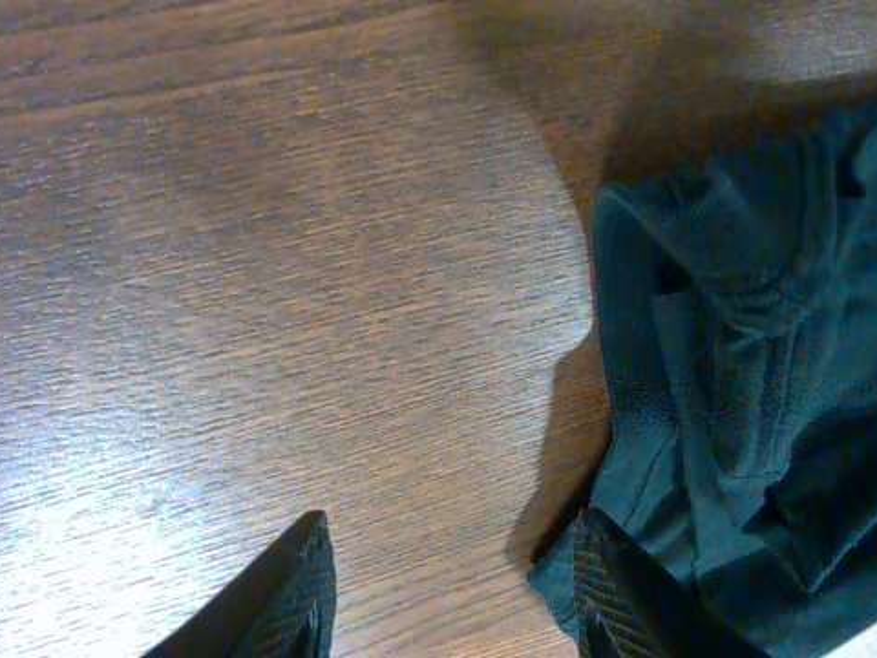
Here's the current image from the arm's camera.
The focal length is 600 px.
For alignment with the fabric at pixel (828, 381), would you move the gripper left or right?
Right
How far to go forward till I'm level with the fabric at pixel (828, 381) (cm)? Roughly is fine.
6 centimetres
